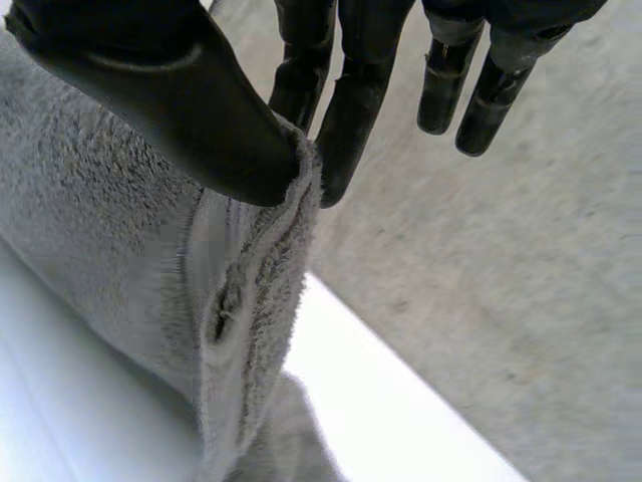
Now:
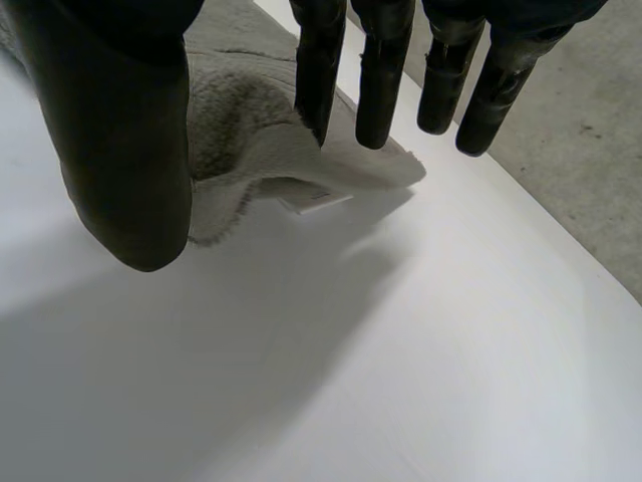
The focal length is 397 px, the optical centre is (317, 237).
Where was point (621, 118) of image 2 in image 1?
[537, 370]
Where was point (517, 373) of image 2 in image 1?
out of view
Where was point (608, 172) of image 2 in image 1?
[538, 415]
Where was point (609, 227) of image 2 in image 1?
[552, 468]
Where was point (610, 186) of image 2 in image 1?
[543, 428]
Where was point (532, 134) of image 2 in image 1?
[469, 377]
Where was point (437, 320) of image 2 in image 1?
out of view
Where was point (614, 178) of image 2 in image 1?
[544, 421]
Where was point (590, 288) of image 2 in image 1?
out of view
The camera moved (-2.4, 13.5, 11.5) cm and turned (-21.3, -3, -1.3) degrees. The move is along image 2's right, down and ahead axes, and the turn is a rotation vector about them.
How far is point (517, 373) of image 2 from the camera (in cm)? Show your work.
In image 1: out of view, so can't triangulate
Depth ≈ 25.4 cm
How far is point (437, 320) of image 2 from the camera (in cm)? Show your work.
In image 1: out of view, so can't triangulate
Depth ≈ 24.9 cm
